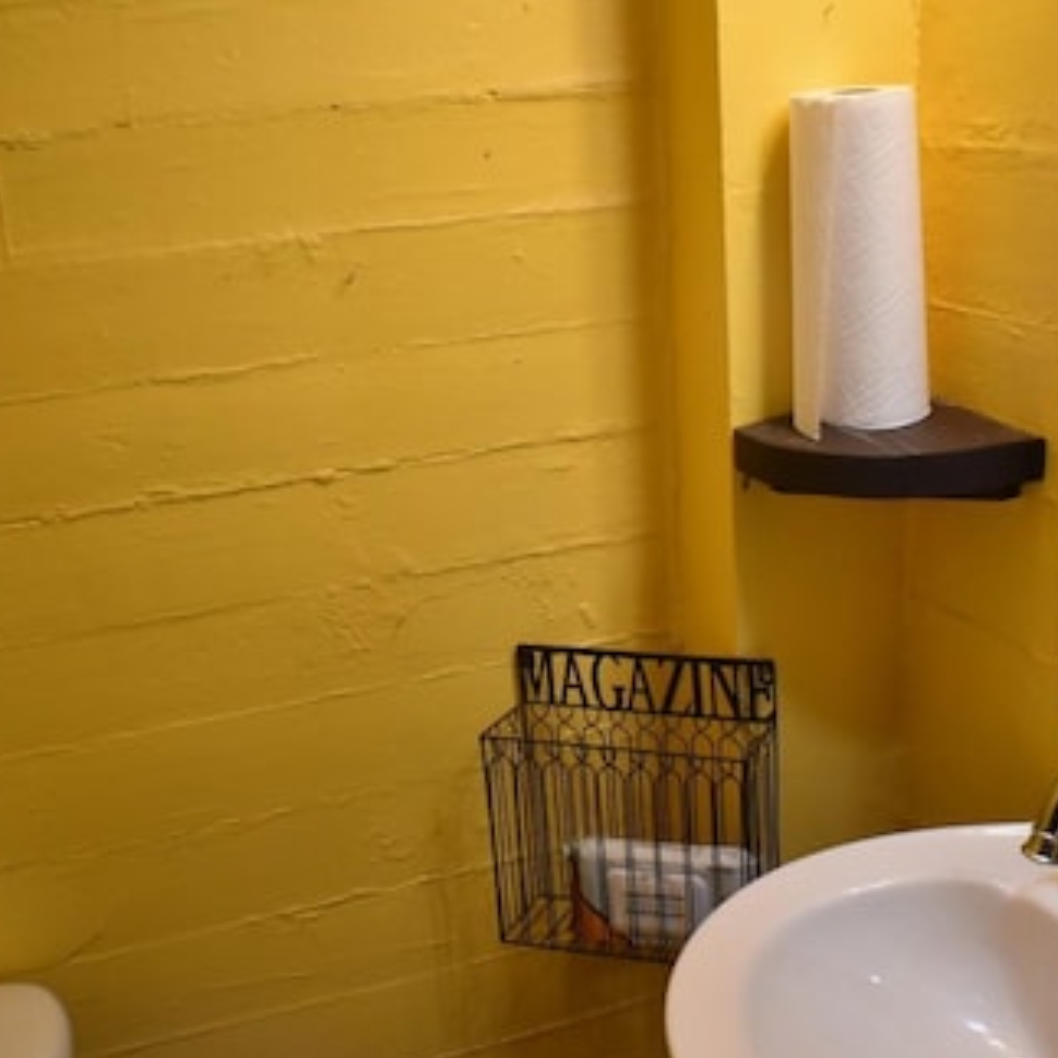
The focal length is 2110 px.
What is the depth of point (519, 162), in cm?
170.0
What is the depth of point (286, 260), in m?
1.655
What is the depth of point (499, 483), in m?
1.760
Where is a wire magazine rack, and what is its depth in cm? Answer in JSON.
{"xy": [627, 794], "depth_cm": 184.6}
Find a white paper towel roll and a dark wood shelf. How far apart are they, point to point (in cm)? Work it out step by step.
White paper towel roll: at (856, 260), depth ≈ 162.9 cm
Dark wood shelf: at (895, 456), depth ≈ 160.6 cm
Difference across the image ≈ 15.5 cm
Depth difference = 162.9 - 160.6 = 2.3 cm
Distance = √(difference across the image² + depth difference²) = √(15.5² + 2.3²) = 15.7 cm
